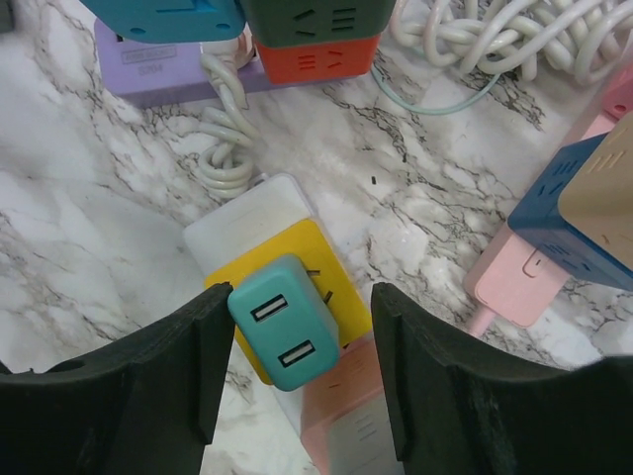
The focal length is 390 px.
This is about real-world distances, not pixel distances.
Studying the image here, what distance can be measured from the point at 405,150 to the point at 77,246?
233 millimetres

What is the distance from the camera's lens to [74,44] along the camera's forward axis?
25.6cm

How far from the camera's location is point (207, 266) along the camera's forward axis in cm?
23.3

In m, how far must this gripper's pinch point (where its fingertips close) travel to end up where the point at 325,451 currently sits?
0.080

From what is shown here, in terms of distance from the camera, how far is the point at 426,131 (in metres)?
0.255

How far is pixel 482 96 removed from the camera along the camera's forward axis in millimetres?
252

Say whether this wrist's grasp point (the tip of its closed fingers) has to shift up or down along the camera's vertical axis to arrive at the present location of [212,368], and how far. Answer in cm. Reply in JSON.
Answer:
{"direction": "down", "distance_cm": 1.9}

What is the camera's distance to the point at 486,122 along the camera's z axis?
0.253 m

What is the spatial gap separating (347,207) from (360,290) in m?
0.057

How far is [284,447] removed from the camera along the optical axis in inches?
10.72

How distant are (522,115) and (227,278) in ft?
0.706

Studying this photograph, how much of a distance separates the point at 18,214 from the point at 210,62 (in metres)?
0.183

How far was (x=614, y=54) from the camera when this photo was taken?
0.701 ft

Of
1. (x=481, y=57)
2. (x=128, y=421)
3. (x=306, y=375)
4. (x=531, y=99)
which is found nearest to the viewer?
(x=128, y=421)

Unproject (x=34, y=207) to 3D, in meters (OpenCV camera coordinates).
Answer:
(-0.197, -0.022, 0.265)

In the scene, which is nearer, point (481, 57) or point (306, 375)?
point (306, 375)

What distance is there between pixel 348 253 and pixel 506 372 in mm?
200

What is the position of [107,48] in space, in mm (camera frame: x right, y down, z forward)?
(-125, -112, 226)

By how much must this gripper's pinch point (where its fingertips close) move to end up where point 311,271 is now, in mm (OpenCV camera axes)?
(2, -5, 23)

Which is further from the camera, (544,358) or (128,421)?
(544,358)

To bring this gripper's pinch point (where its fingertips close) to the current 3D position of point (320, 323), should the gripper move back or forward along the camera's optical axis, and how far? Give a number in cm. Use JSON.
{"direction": "back", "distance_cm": 1.8}

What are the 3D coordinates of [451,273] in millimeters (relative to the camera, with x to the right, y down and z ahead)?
(89, 23, 261)

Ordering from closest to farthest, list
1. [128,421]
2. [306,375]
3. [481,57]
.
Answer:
[128,421], [306,375], [481,57]

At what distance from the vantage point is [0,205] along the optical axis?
26.5 centimetres

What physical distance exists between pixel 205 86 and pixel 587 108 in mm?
242

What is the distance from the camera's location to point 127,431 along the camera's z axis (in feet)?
0.215

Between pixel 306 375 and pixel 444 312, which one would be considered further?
pixel 444 312
